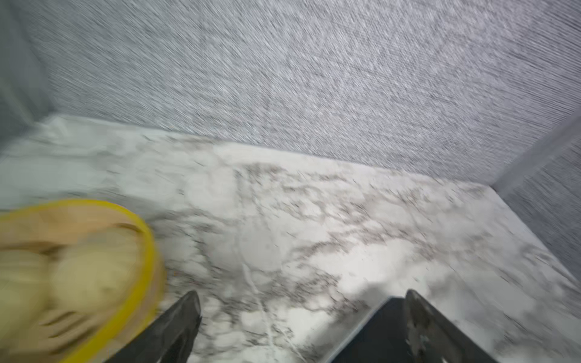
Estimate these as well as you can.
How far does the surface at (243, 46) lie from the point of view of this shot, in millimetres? 357 mm or so.
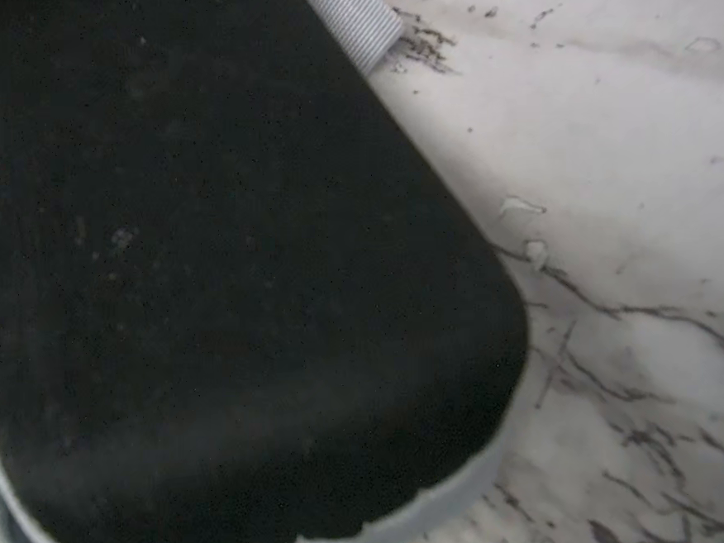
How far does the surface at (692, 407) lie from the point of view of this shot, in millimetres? 119 mm or so.
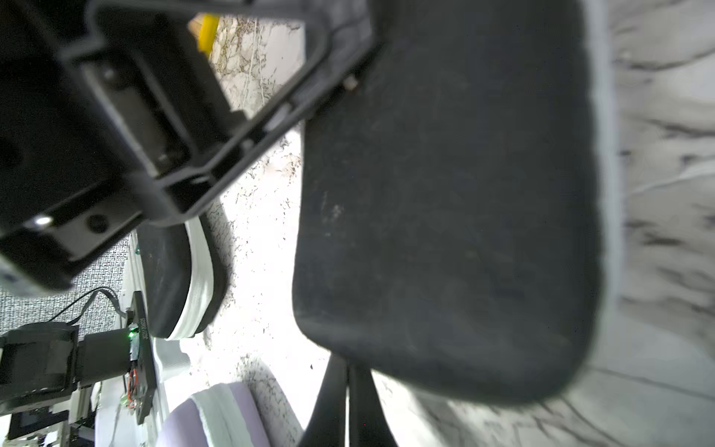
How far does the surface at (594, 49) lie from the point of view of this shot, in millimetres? 64 mm or so.
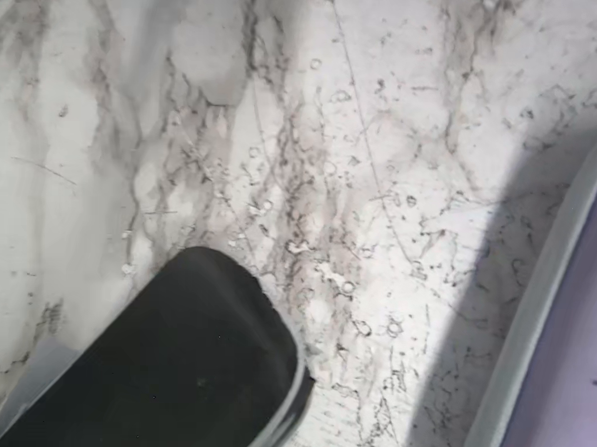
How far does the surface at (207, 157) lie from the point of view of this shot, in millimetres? 213 mm or so.
